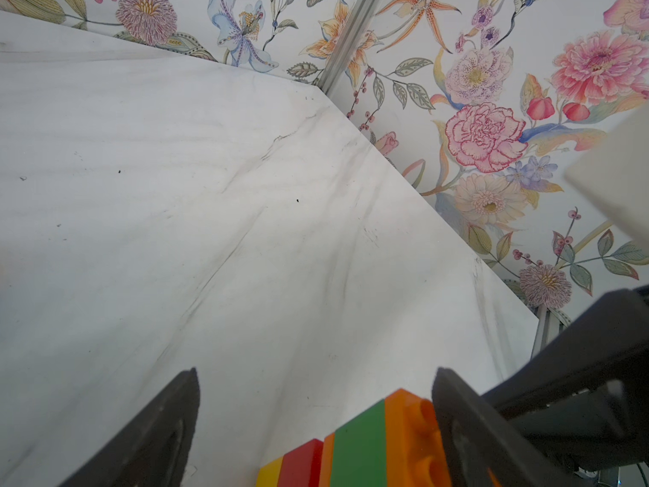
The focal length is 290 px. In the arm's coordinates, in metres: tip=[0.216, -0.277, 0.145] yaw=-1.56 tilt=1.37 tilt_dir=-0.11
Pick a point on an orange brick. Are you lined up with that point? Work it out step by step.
Orange brick: at (416, 457)
Spot straight below the gripper: (317, 386)
Gap right in the image ≈ 0.028 m
Gap up in the image ≈ -0.016 m
Image right, in the arm's axes = (cos(yaw), sin(yaw)) = (cos(-1.56), sin(-1.56)) = (0.011, -1.000)
Image up, in the arm's axes = (-sin(yaw), cos(yaw)) = (1.000, 0.011)
Move = gap right × image right + gap up × image up = 0.028 × (0.011, -1.000) + (-0.016) × (1.000, 0.011) = (-0.016, -0.028) m
Target = tip + move = (0.216, -0.277) + (-0.016, -0.028) = (0.200, -0.305) m
Distance to move = √((-0.016)² + (-0.028)²) = 0.032 m
Lined up (within 0.02 m)? 0.032 ≥ 0.02, so no
